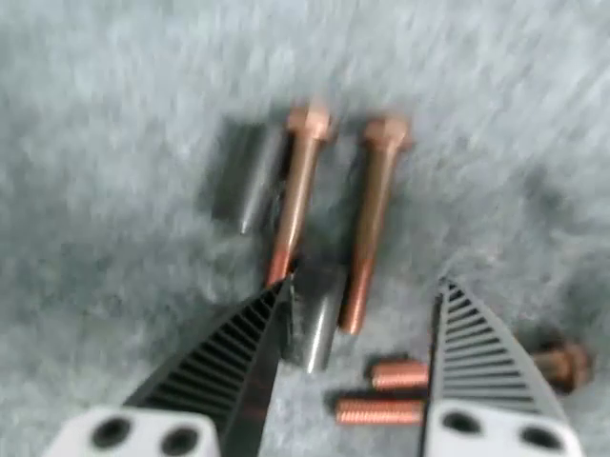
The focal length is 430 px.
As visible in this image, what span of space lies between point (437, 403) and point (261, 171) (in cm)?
8.4

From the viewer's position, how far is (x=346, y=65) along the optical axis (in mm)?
150

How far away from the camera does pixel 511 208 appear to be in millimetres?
153

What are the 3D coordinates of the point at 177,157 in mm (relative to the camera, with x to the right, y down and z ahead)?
(-43, -24, 146)

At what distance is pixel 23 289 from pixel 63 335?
0.020 meters

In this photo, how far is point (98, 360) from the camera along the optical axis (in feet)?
0.467

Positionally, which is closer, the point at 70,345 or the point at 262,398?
the point at 262,398

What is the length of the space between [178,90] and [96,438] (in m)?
0.111

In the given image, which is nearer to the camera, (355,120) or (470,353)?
(470,353)

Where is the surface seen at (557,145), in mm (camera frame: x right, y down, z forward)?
(91, -30, 155)

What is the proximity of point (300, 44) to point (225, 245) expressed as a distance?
7.4 cm

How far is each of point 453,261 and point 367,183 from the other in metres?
0.042

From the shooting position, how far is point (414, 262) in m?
0.151

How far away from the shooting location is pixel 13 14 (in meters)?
0.144

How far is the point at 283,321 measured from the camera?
0.123 meters

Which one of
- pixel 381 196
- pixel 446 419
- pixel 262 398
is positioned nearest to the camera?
pixel 446 419

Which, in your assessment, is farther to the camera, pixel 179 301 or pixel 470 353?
pixel 179 301

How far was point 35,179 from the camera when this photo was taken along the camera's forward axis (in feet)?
0.468

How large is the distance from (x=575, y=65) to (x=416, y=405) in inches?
5.26

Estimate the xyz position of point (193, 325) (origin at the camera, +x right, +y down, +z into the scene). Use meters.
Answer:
(-0.037, 0.032, 0.144)

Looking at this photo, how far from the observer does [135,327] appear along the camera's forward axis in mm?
143

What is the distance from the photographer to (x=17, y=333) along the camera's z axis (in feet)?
0.462

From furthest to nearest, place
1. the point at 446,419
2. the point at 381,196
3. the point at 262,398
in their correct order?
the point at 381,196 > the point at 262,398 > the point at 446,419
